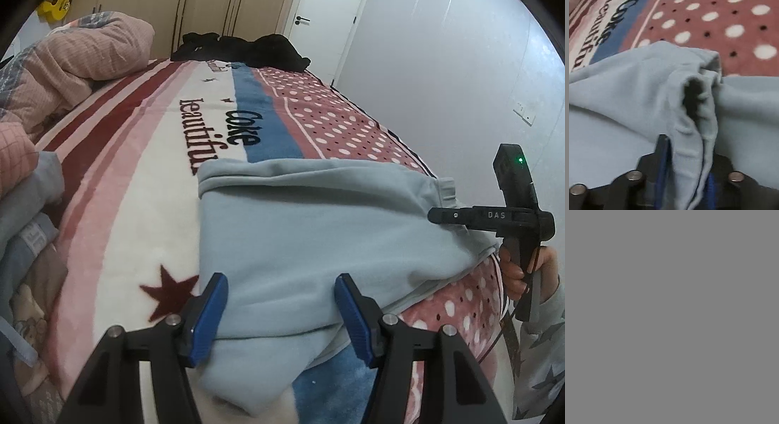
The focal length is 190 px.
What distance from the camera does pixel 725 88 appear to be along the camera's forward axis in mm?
128

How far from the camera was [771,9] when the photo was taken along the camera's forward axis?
160 mm

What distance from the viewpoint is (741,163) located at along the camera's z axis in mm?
110

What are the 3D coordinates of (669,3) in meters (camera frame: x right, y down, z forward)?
(-0.009, -0.159, 0.262)

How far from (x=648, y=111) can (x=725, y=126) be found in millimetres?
58

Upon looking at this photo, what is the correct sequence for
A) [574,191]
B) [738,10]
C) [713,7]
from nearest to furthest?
[574,191] < [738,10] < [713,7]

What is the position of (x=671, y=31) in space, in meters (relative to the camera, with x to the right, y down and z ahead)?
(-0.003, -0.092, 0.219)

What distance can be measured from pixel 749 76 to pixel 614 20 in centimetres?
31.2

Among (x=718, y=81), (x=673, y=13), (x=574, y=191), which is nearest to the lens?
(x=574, y=191)

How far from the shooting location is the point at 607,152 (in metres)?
0.16

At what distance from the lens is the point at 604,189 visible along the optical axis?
0.07 meters

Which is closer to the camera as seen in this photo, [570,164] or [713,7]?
[570,164]

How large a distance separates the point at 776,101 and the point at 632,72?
0.380ft

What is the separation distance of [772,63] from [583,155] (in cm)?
20.4

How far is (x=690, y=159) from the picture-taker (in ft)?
0.32

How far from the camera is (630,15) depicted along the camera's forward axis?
31.1 cm

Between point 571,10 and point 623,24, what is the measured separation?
2.012ft

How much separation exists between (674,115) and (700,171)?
35 millimetres

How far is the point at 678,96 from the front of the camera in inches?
4.16

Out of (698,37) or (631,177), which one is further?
(698,37)

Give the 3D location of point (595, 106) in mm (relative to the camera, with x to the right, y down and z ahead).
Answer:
(-80, 2, 177)

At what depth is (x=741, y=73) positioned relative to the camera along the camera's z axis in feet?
0.48

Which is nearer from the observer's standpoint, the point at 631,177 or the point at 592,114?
the point at 631,177
